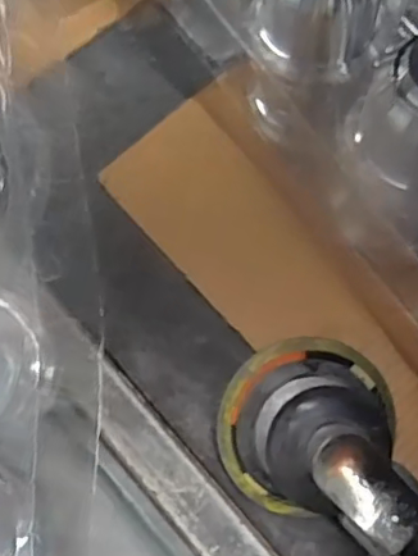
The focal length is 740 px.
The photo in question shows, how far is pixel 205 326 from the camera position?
0.54 metres

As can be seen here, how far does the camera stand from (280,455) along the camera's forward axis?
1.328 feet

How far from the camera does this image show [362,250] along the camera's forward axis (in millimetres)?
552

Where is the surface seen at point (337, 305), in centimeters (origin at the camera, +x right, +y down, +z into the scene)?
(9.4, 2.0, 53.6)

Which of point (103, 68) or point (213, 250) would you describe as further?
point (103, 68)

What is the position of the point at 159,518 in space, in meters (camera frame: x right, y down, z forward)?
(-0.033, 0.159, 0.478)

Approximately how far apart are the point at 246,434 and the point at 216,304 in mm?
114

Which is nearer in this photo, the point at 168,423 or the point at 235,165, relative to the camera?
the point at 168,423

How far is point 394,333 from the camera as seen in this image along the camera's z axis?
525mm

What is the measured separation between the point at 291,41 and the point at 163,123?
14.3 cm

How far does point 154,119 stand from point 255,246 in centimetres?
13.8

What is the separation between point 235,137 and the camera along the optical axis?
572 millimetres

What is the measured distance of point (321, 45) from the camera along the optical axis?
468mm

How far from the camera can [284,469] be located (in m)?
0.41

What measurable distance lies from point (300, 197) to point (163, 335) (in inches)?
5.85

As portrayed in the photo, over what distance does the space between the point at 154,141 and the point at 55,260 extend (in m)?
0.12

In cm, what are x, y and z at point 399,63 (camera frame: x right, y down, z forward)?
(10.9, -12.2, 42.8)

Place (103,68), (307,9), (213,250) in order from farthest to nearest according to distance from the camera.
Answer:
(103,68) > (213,250) > (307,9)

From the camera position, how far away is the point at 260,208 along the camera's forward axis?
1.860ft

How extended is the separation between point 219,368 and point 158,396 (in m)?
0.05

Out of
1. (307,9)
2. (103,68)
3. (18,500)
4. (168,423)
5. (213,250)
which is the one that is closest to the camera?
(18,500)

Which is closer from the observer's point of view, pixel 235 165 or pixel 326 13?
pixel 326 13

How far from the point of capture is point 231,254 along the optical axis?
0.55 metres
